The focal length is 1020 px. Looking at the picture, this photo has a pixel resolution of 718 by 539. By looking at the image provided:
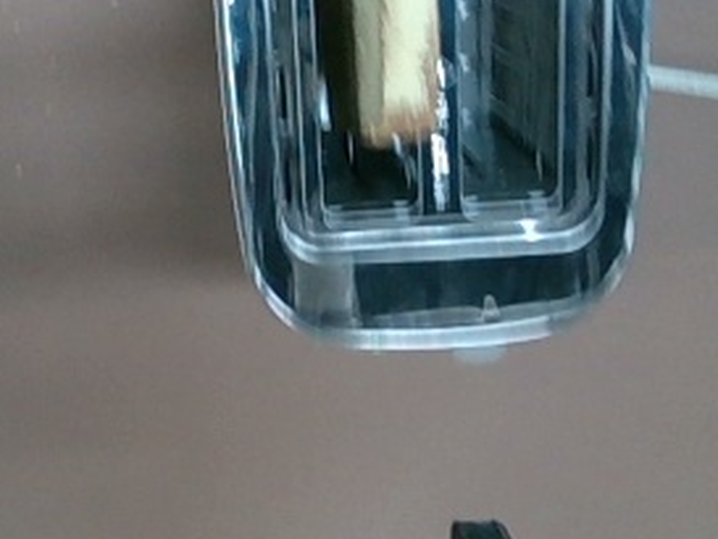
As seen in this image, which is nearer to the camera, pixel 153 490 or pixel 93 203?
pixel 93 203

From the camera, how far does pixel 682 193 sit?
0.586 meters

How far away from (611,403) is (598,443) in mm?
26

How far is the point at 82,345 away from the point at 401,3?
32.5 centimetres

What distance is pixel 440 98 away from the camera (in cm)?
37.3

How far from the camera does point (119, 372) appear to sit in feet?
1.945

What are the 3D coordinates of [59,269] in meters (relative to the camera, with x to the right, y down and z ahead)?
(-0.171, 0.000, 0.568)

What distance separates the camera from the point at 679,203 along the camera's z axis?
23.15 inches

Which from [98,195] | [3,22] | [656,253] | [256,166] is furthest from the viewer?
[656,253]

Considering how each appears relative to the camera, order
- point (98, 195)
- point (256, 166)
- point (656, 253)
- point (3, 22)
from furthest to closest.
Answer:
point (656, 253) → point (98, 195) → point (3, 22) → point (256, 166)

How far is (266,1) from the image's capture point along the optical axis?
359mm

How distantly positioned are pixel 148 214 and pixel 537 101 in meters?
0.245

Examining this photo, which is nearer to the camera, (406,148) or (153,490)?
(406,148)

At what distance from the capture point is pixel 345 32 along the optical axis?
14.59 inches

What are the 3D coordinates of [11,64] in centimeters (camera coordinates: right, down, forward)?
(-18.8, -11.1, 52.7)

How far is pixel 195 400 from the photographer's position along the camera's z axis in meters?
0.603

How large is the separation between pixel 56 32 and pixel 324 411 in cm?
26.8

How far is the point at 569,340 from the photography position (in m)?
0.611

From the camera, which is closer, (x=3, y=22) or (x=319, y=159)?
(x=319, y=159)

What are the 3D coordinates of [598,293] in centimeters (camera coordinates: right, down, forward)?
(9.0, 0.8, 40.9)

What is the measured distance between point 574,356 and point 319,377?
147 millimetres

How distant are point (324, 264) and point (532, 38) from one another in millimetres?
120

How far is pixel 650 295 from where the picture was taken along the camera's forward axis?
1.985ft
